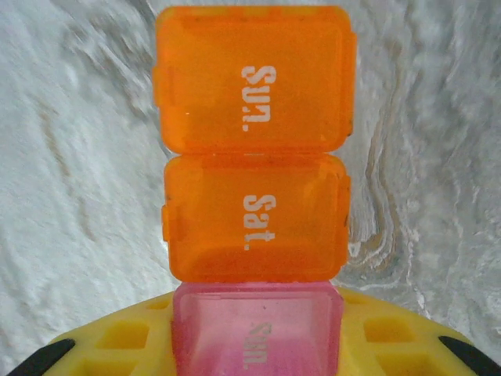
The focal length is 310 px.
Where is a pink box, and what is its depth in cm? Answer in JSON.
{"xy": [239, 329], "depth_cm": 7.0}
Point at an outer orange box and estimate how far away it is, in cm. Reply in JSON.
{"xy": [246, 218], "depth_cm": 6.6}
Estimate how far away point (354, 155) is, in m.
0.17
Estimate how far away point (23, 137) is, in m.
0.25
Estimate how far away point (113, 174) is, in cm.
22.0
